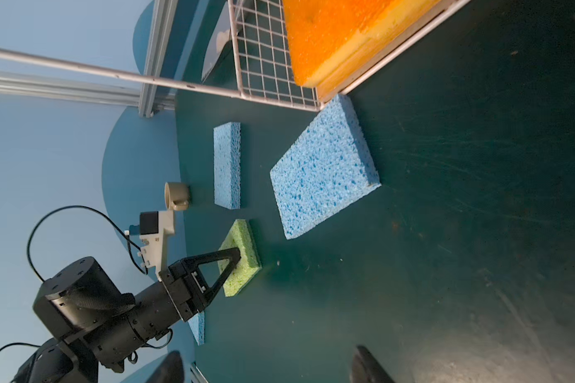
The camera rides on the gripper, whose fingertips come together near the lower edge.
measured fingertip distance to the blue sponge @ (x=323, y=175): 7 inches.
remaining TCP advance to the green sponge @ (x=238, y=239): 10 inches.
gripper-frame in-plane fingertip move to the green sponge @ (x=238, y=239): You'd move 1 inch to the left and 5 inches down.
